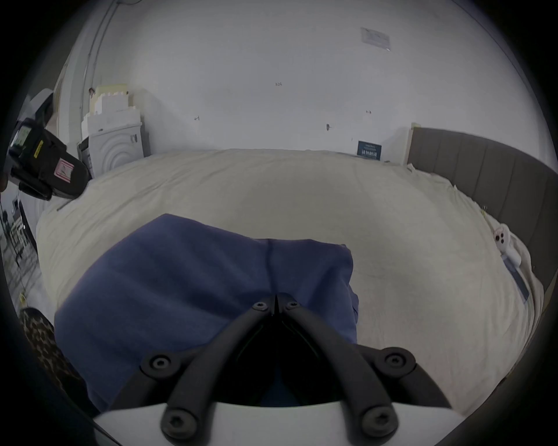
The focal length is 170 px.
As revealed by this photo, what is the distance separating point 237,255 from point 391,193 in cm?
39.1

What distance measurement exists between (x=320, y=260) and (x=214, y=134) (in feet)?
4.25

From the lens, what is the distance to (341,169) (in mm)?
511

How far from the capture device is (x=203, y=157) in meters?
0.67

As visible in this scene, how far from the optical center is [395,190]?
36.8 cm

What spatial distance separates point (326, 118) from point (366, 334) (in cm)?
115.5

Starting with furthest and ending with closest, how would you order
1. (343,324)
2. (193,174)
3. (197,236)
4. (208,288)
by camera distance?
1. (193,174)
2. (197,236)
3. (208,288)
4. (343,324)

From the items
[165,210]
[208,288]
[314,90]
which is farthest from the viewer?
[314,90]

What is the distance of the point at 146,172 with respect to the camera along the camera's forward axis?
19.20 inches

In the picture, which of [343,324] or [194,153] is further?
[194,153]

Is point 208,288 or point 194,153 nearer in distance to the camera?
point 208,288

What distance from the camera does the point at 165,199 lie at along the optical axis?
29.0 cm

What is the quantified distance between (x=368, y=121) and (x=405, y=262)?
1107 millimetres

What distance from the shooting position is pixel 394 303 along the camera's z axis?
123 mm

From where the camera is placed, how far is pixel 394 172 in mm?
543

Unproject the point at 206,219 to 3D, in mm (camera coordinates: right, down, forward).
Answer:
(-110, -6, 233)

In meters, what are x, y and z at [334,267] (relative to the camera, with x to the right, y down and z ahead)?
(0.043, 0.034, 0.121)

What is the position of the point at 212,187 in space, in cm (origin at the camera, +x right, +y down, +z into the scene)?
(-14.6, -7.9, 33.8)

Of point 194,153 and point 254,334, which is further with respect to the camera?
point 194,153

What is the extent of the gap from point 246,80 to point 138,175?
3.087 feet

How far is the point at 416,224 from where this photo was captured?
236 millimetres

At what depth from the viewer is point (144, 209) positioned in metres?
0.26

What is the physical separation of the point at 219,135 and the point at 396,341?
1359 mm
